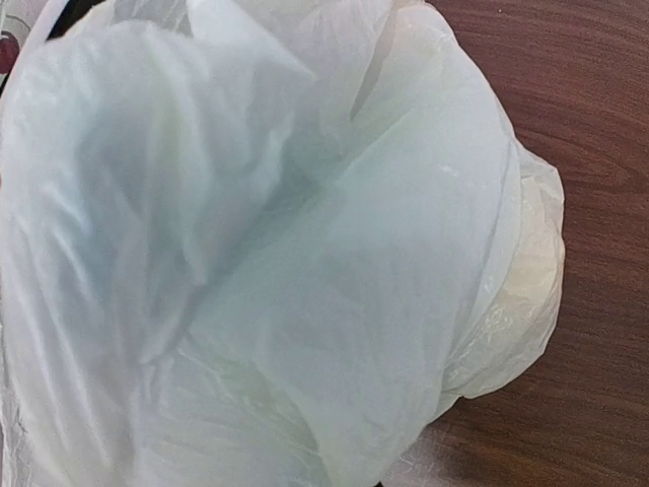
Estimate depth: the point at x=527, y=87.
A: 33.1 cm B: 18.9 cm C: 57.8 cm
B
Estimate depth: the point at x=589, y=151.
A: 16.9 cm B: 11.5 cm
A
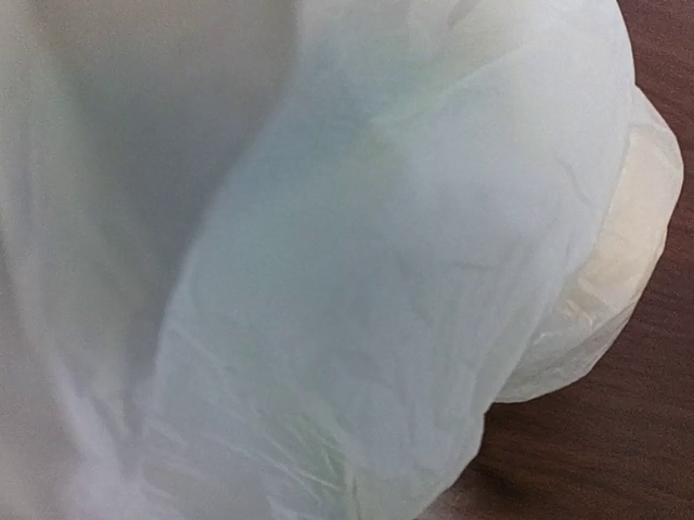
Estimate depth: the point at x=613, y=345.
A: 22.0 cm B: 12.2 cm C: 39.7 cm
B
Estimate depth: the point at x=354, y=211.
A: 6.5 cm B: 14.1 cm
B
